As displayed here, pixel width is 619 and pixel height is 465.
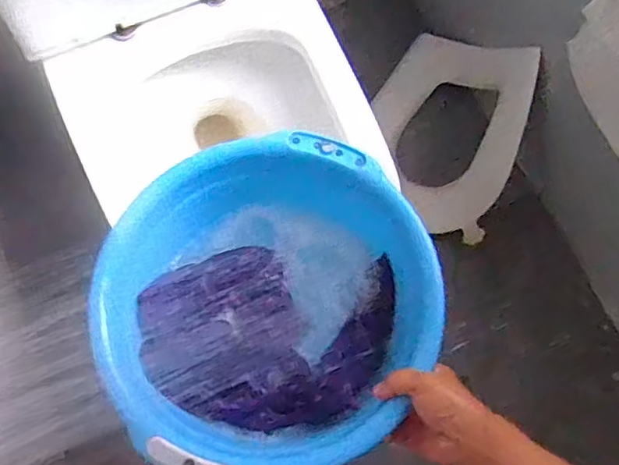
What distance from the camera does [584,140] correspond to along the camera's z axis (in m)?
0.922

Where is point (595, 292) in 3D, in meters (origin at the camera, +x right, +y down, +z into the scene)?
(0.544, 0.113, 1.122)

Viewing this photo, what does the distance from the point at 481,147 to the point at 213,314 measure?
0.670 meters

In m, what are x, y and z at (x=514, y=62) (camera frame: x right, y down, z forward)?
(0.347, -0.286, 0.995)

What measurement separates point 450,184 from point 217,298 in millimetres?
669

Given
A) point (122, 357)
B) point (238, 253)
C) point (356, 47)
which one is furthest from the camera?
point (356, 47)

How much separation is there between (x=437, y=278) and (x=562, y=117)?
54.1 cm

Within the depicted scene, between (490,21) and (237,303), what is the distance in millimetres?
708

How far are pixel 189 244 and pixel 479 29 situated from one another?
0.705m

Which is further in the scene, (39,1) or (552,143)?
(552,143)

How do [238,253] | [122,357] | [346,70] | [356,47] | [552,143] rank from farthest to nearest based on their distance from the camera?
[356,47] → [552,143] → [346,70] → [238,253] → [122,357]

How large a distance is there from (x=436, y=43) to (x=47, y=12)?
71.2 cm

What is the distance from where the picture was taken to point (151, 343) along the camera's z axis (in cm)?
60.1

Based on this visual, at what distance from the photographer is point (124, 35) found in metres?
0.820

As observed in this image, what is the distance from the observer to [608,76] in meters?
0.776

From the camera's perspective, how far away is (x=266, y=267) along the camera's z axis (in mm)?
650

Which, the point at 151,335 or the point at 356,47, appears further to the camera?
the point at 356,47

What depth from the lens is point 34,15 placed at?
720 mm

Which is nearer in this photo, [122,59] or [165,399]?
[165,399]

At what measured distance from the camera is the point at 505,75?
1019 millimetres

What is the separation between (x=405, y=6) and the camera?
3.838 ft

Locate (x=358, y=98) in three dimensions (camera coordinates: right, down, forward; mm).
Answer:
(69, -189, 833)

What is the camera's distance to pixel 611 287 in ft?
3.475
